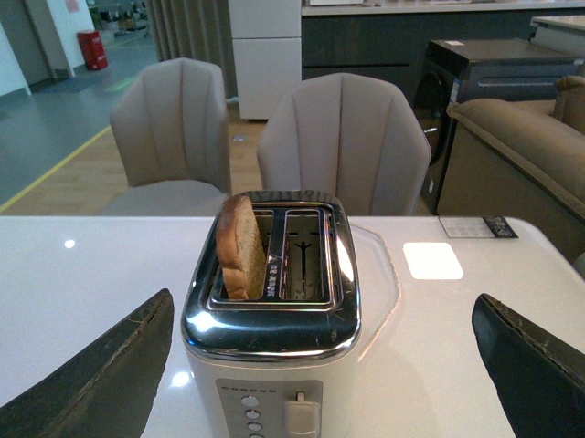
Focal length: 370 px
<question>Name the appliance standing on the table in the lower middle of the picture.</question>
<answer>It is a toaster with a shiny metal top.</answer>
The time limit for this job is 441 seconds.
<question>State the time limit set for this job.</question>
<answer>The time limit is 441 seconds.</answer>
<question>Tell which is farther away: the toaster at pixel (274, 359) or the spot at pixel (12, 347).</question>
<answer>spot at pixel (12, 347)</answer>
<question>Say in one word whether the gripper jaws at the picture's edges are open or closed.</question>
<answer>Open</answer>
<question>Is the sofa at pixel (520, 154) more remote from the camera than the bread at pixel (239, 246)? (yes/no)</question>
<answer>yes</answer>
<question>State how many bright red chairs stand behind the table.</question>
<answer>The two chairs there are grey, not red.</answer>
